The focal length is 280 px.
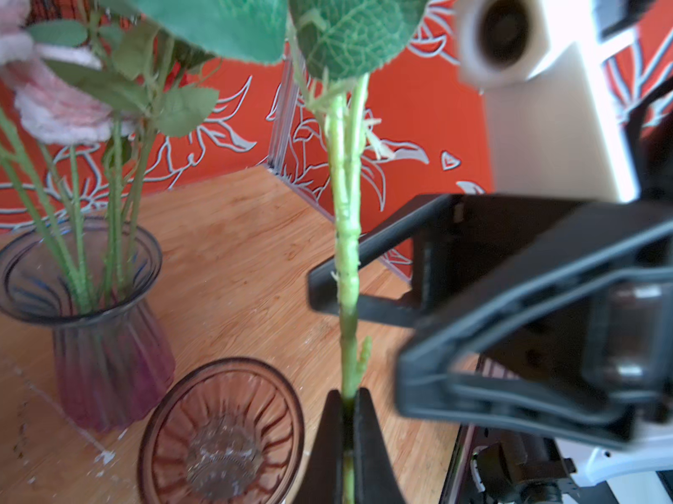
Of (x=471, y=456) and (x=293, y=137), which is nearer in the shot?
(x=471, y=456)

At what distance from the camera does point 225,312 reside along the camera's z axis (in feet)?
1.56

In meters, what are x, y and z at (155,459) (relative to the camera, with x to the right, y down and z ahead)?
(-0.106, 0.114, 0.172)

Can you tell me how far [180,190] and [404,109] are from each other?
52.1 cm

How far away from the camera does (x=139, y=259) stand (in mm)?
254

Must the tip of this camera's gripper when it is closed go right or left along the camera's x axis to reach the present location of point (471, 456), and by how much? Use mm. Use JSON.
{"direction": "right", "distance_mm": 209}

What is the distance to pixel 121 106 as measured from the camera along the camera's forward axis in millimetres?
181

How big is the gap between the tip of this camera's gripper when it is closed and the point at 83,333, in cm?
24.5

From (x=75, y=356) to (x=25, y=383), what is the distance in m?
0.17

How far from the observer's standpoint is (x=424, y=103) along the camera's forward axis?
57.9cm

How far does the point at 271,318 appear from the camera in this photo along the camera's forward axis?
0.50 meters

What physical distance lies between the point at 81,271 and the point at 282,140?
681 millimetres

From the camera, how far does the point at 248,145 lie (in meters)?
0.76

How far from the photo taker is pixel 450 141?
577 millimetres

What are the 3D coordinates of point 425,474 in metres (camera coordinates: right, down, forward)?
(0.130, 0.301, 0.413)

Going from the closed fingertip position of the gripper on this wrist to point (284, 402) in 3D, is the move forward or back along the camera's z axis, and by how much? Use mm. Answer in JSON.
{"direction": "forward", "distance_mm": 121}

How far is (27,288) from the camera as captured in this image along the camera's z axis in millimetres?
210

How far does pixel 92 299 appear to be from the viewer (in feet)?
0.81

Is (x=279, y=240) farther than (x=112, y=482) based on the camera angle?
Yes

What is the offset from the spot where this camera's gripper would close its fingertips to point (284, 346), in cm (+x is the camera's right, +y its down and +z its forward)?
(-8.7, 9.7, 37.4)

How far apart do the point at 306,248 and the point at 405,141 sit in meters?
0.32

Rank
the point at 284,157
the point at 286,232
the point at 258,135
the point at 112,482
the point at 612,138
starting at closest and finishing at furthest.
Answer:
the point at 612,138 → the point at 112,482 → the point at 286,232 → the point at 258,135 → the point at 284,157

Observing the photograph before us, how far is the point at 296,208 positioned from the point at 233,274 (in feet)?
0.86

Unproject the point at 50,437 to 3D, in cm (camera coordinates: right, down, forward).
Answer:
(-30.6, 18.6, 31.7)

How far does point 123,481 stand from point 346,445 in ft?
1.23

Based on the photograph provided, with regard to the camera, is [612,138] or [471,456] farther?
[471,456]

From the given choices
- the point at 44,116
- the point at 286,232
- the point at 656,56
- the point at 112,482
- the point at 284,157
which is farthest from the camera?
the point at 284,157
